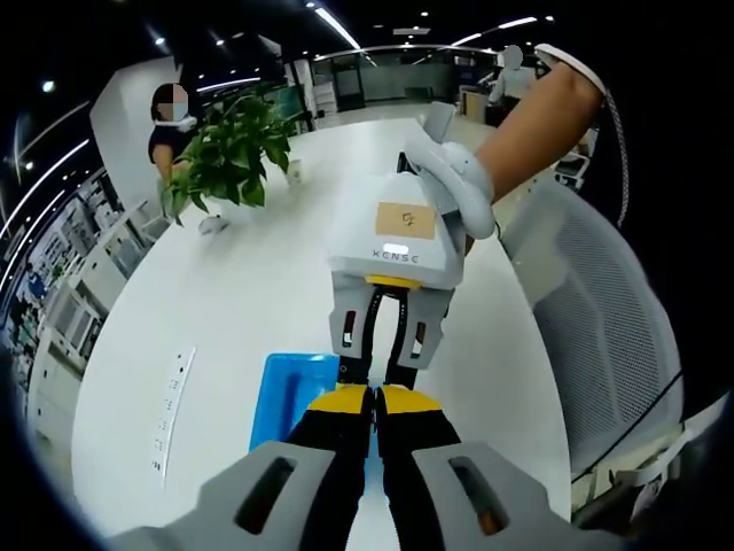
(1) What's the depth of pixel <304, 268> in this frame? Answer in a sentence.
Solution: Looking through the camera, pixel <304, 268> is about 44.9 cm away.
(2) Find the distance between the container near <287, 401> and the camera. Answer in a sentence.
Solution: The camera sees the container near <287, 401> at a depth of 26.9 cm.
